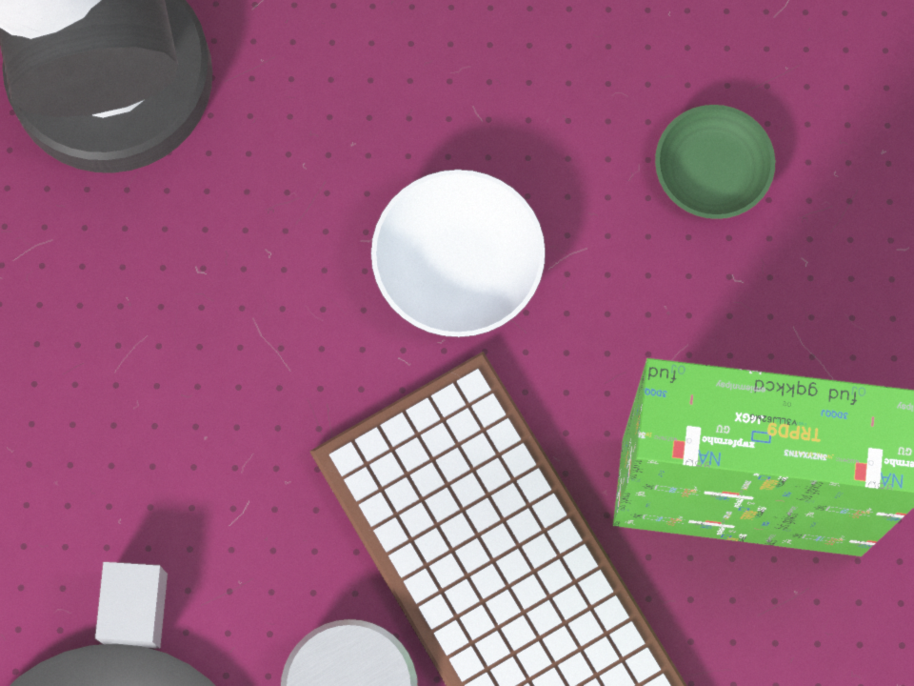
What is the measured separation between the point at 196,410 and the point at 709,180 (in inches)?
14.67

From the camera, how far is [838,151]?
5.041 feet

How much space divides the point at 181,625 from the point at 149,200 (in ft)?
0.937

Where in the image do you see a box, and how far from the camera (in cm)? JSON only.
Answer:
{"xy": [765, 457], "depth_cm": 125.8}

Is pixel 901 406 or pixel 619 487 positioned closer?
pixel 901 406

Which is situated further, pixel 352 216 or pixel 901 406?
pixel 352 216

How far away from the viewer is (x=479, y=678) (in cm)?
143.6

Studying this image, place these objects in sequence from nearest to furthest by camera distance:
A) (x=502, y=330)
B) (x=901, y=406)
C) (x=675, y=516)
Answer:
(x=901, y=406) → (x=675, y=516) → (x=502, y=330)

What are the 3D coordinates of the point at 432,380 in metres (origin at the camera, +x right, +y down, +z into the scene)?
(-0.016, 0.024, 1.488)

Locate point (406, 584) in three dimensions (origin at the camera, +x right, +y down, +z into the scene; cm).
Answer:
(-3.2, 15.3, 145.1)

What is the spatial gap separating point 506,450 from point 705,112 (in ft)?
0.869

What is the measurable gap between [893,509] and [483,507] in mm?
280

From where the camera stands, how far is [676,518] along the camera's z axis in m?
1.422

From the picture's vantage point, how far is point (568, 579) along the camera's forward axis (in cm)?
145.1

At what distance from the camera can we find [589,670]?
1437 millimetres

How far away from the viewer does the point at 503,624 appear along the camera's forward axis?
56.99 inches

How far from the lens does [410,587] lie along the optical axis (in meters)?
1.451

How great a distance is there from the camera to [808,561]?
1470 millimetres
